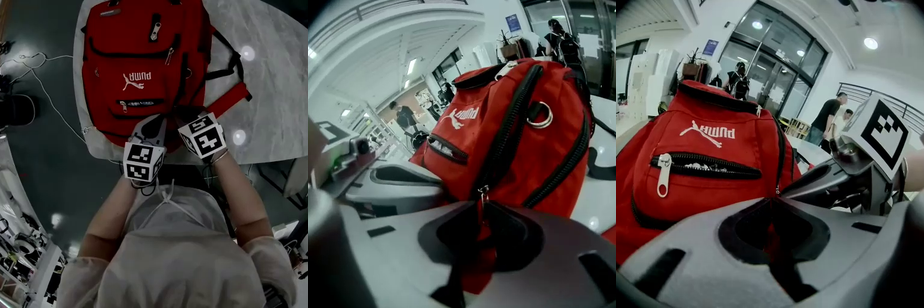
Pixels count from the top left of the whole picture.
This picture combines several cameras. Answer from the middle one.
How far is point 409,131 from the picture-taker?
155.7 cm

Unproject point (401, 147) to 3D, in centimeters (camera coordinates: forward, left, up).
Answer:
(194.4, 129.7, 13.0)

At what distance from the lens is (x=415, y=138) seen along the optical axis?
5.119ft

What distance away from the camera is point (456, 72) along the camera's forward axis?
3547mm

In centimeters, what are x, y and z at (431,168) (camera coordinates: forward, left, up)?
(18.7, 6.1, -2.8)

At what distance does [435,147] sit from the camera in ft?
0.626

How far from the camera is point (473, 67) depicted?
2.217m

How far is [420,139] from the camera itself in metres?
1.587

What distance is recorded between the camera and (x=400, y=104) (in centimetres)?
459.4

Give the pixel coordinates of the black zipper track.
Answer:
[507,126]

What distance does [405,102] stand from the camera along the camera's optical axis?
4.683m

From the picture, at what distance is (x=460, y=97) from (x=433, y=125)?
4.053m
